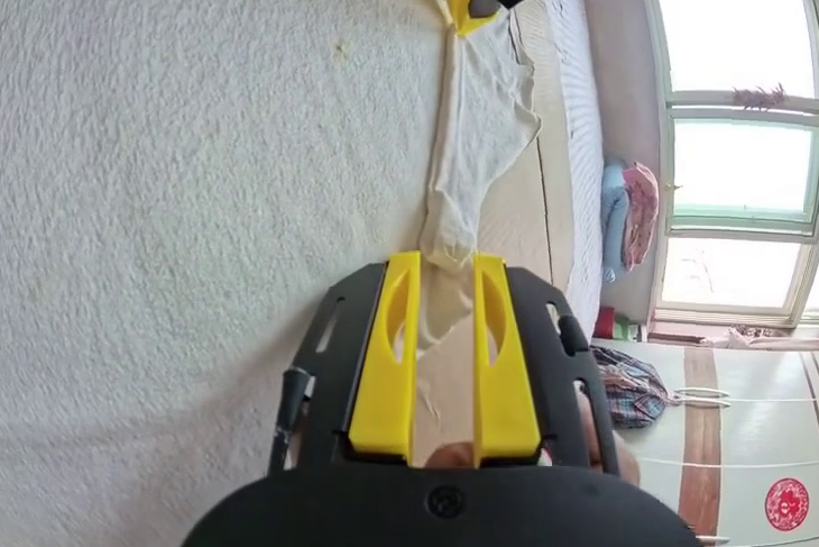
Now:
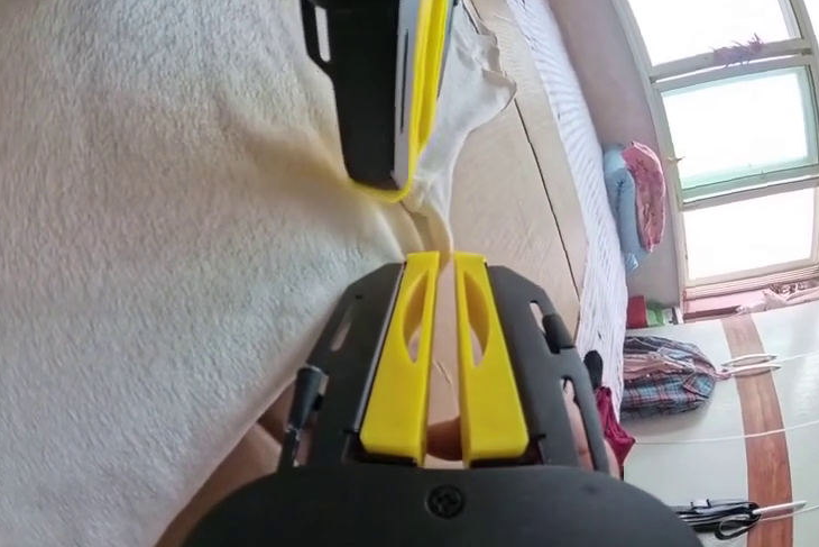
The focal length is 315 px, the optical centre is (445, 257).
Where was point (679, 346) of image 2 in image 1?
[638, 364]
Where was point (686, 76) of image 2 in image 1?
[702, 109]
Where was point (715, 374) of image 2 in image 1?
[666, 399]
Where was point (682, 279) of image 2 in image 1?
[654, 300]
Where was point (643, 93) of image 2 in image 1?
[656, 116]
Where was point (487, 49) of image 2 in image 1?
[523, 82]
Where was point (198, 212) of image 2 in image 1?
[255, 320]
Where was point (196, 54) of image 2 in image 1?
[243, 134]
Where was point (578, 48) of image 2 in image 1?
[603, 58]
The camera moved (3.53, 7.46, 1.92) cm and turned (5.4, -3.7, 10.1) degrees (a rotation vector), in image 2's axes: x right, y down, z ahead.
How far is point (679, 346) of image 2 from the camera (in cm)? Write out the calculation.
Same point in image 1: (638, 364)
Lens distortion: too large to triangulate
Depth by eye ~ 187.1 cm
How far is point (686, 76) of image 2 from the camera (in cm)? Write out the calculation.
Same point in image 1: (702, 109)
Lens distortion: too large to triangulate
Depth by eye ~ 179.0 cm
